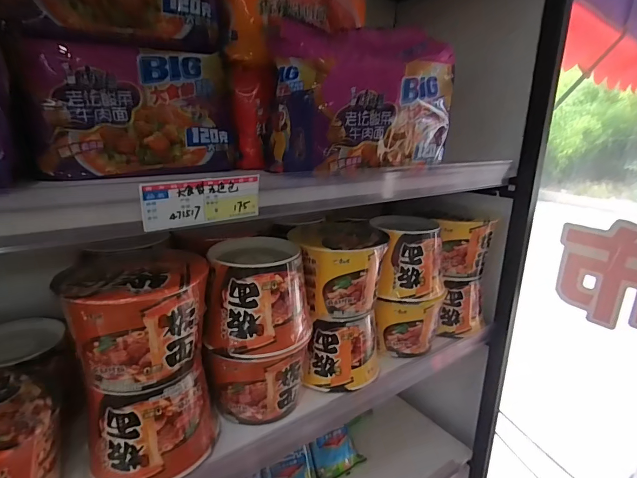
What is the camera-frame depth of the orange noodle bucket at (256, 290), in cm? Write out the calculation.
Edge pixels: (256, 236), (256, 357)
Real size across the line of sight ≈ 14.9 cm
Size in the image = 357 - 236 = 121 px
Focal length ≈ 380 px
Distance = focal length · real size / size in the image = 380 · 14.9 / 121 = 46.8 cm
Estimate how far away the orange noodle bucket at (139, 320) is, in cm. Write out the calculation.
Edge pixels: (50, 285), (206, 285)
Real size across the line of sight ≈ 16.9 cm
Size in the image = 206 - 50 = 156 px
Distance = focal length · real size / size in the image = 380 · 16.9 / 156 = 41.2 cm
